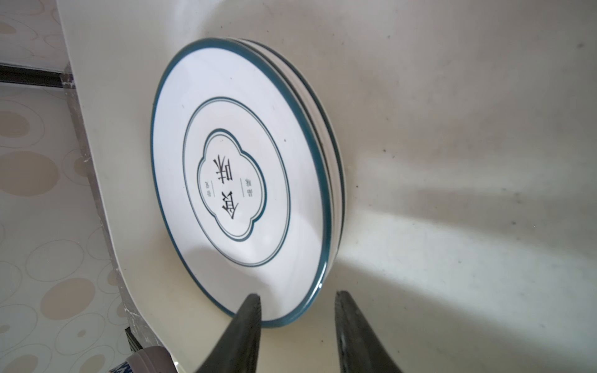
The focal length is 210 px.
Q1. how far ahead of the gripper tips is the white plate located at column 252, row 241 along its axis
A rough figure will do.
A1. 6 cm

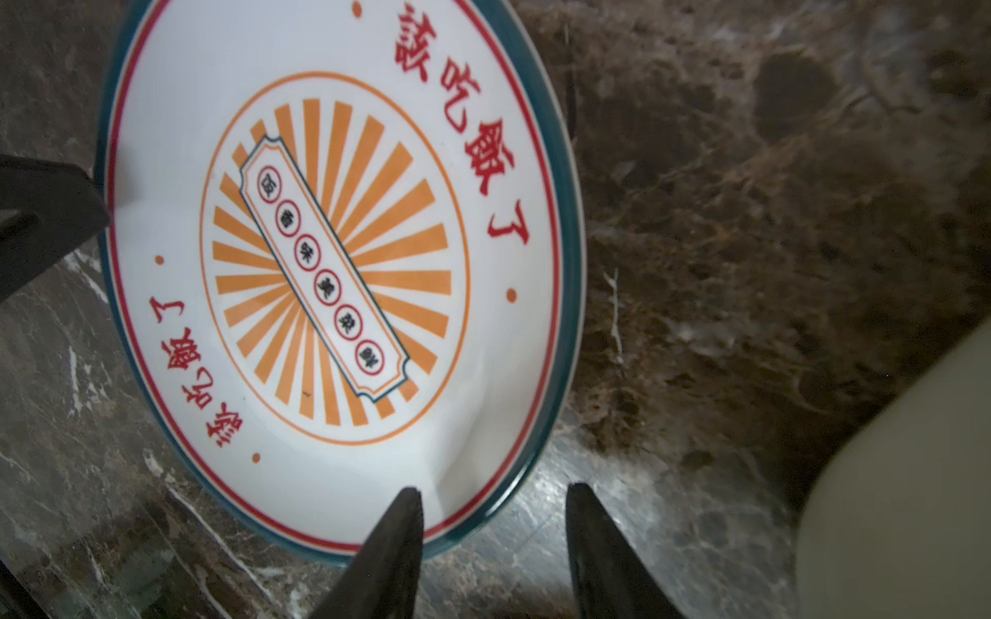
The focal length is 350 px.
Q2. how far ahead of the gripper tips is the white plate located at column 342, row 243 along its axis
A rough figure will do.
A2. 5 cm

